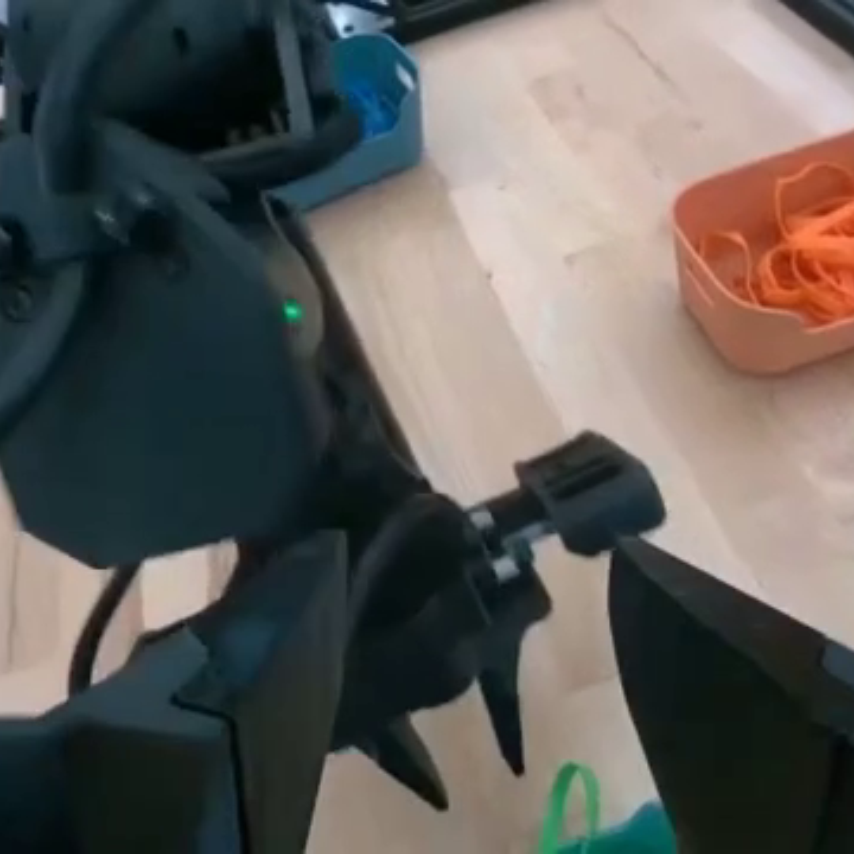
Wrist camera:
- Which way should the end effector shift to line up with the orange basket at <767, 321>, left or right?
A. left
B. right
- B
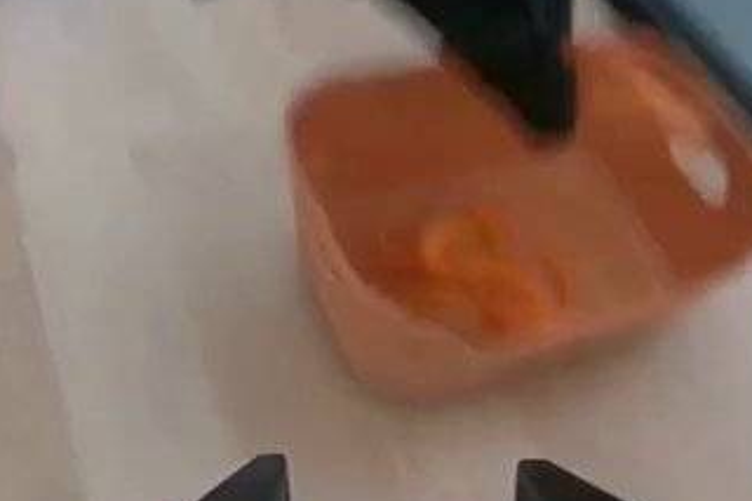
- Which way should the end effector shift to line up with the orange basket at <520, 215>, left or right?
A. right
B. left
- A
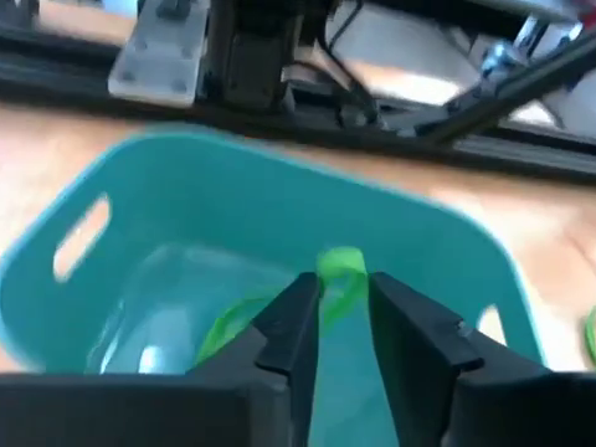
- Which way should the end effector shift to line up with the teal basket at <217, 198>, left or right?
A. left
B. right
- A
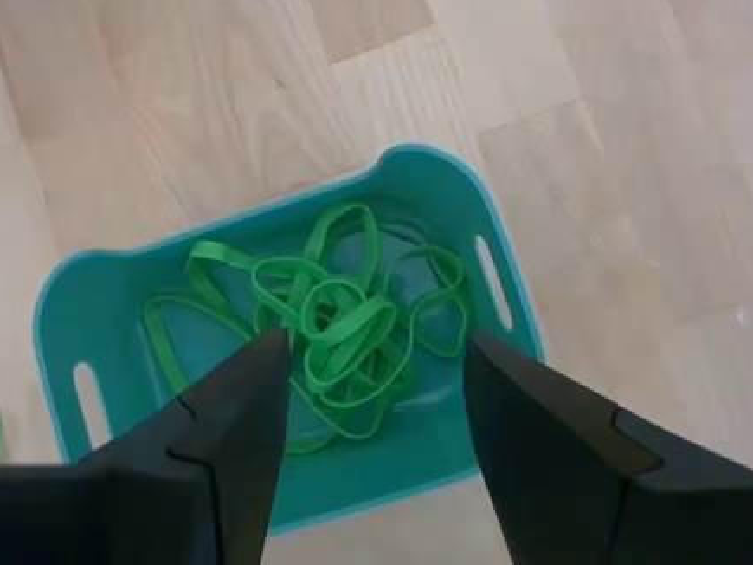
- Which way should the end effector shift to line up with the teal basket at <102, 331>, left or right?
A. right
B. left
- B
